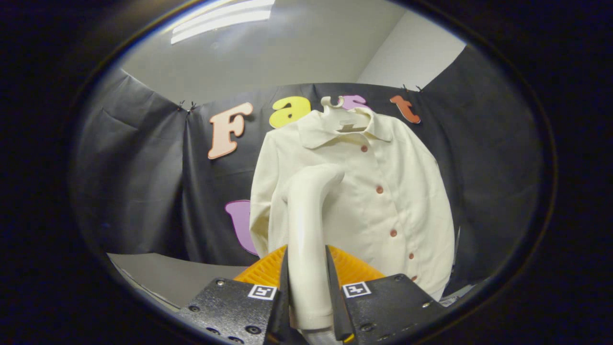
Prompt: Which of the spot at 391,199 and the spot at 420,159 is the camera farther from?
Response: The spot at 420,159

Prompt: How far from the camera would you say the cream button-up shirt seen at 383,191 is? Measure in centimeters.
Response: 28.2 cm

Prompt: Nearer to camera: the spot at 405,92, or the spot at 219,119?
Response: The spot at 219,119

Prompt: How much distance separates the camera from the spot at 262,267? Measure in centimeters.
Response: 9.4 cm

Prompt: how far is it the spot at 368,161 to the cream button-up shirt seen at 383,191
Measure in centimeters.
Response: 7.7 cm

Prompt: Please give distance of the spot at 262,267 from the spot at 391,199. Measure in centimeters.
Response: 26.9 cm

Prompt: Not the pixel distance, the real one: how far is the spot at 405,92 from the spot at 420,159? Measure in centimeters.
Response: 105.6 cm

Prompt: Tell me how far into the scene the spot at 368,161 sits, measured from the camera. Measure in centimeters.
Response: 30.5 cm

